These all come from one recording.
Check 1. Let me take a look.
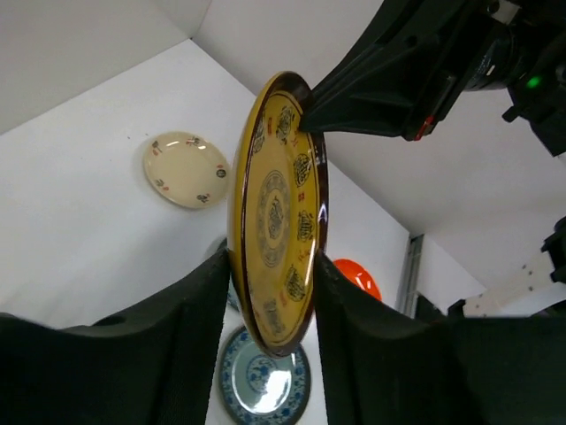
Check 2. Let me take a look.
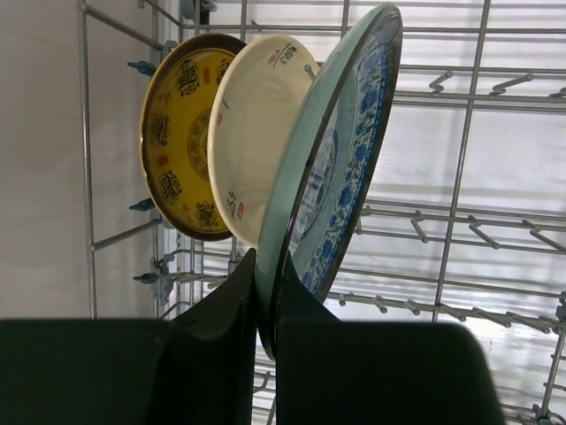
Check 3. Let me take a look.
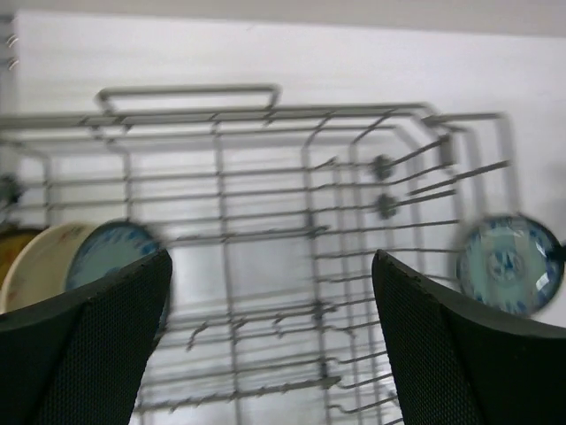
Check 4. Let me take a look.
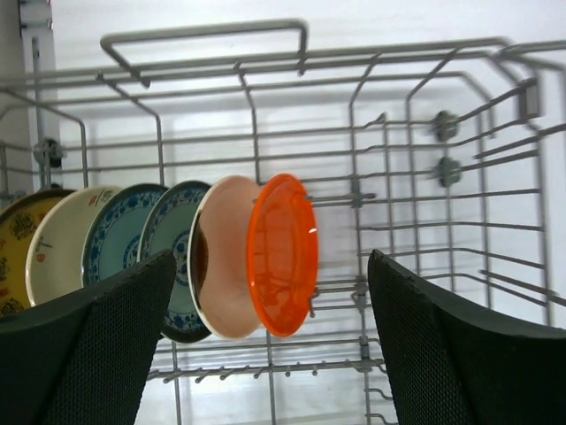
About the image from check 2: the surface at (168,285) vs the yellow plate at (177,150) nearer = yellow plate at (177,150)
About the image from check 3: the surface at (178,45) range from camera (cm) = 46
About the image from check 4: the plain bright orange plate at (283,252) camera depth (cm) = 35
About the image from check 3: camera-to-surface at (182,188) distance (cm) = 44
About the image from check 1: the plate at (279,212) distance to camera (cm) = 21
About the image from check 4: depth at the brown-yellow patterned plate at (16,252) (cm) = 30
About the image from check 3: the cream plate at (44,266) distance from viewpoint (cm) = 31
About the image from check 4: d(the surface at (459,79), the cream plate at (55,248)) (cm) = 47
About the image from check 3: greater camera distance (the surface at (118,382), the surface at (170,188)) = surface at (170,188)
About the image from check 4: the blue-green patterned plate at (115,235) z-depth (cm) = 31
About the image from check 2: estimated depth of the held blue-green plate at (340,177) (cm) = 20
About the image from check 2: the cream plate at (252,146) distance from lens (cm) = 25
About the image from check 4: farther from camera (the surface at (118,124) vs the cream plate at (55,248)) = surface at (118,124)
